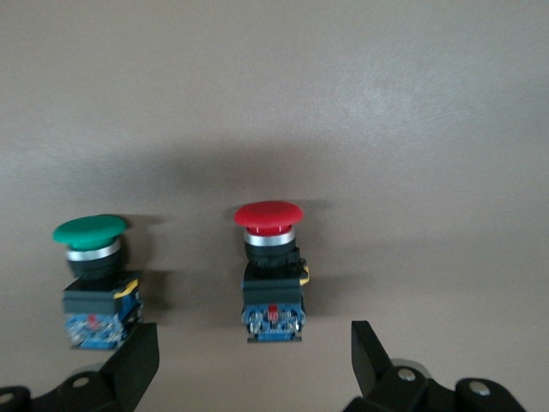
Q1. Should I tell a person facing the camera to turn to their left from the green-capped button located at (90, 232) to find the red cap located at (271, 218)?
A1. yes

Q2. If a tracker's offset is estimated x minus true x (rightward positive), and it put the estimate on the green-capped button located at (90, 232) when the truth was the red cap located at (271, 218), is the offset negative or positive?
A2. negative

